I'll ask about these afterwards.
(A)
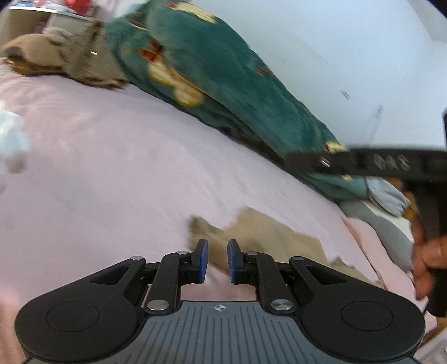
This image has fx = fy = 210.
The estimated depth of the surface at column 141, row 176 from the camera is 22.3 centimetres.
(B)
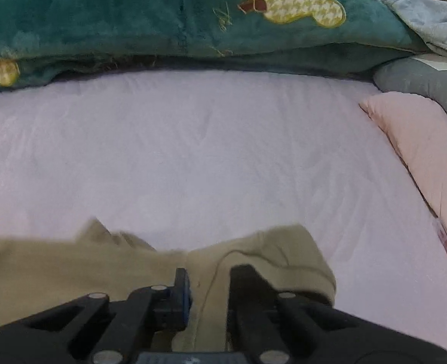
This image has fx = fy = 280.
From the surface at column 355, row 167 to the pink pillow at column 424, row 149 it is 15.2 centimetres.
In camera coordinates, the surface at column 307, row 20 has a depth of 58.2 centimetres.
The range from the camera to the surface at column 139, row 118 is 46.4 centimetres.
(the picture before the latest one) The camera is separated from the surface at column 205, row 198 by 26.5 centimetres.
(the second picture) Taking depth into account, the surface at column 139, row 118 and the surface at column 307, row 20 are 46.0 centimetres apart.
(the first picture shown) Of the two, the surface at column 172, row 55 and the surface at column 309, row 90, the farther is the surface at column 309, row 90.
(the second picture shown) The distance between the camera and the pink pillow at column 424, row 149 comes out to 39.7 centimetres.
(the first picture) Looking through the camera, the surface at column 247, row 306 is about 6.2 centimetres away.
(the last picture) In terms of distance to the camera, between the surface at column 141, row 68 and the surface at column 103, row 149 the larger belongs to the surface at column 141, row 68.
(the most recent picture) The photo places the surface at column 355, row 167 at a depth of 39.6 centimetres.
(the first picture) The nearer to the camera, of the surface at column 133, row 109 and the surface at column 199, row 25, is the surface at column 133, row 109.
